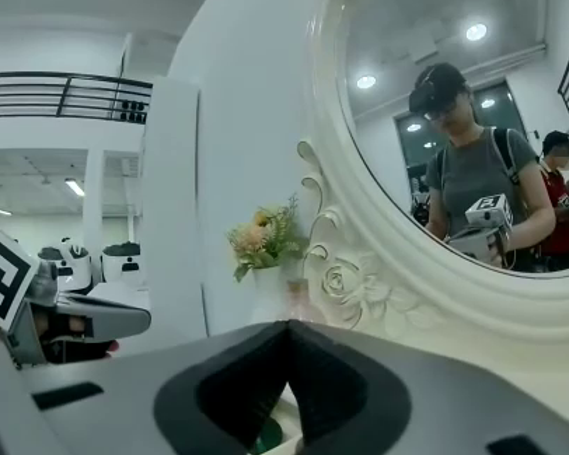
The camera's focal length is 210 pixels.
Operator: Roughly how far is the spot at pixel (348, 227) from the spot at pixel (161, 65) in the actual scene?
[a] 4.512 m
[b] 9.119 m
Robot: a
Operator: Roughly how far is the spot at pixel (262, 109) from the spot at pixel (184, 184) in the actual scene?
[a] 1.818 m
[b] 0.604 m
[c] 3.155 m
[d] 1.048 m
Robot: b
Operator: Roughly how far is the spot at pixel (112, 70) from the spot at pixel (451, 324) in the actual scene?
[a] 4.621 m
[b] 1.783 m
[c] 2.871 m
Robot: a
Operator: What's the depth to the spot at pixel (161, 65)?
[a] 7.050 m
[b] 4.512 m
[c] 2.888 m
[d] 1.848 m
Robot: c
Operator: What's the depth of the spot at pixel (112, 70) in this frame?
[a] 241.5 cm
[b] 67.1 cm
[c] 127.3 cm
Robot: a
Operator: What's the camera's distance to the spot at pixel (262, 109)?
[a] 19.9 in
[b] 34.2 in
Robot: a
